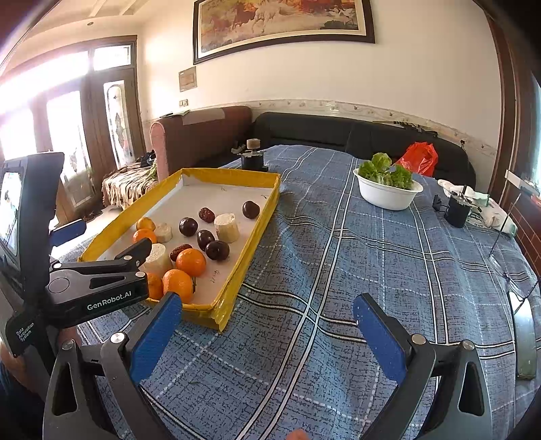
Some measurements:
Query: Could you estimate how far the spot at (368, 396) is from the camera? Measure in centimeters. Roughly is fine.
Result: 12 centimeters
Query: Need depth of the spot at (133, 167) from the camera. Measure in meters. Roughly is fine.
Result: 2.13 meters
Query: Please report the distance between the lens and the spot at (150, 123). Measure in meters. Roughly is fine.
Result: 2.49 meters
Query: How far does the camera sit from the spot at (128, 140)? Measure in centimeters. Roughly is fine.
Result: 243 centimeters
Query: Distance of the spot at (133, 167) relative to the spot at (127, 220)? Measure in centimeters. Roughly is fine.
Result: 246 centimeters
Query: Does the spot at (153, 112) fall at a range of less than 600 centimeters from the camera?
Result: Yes
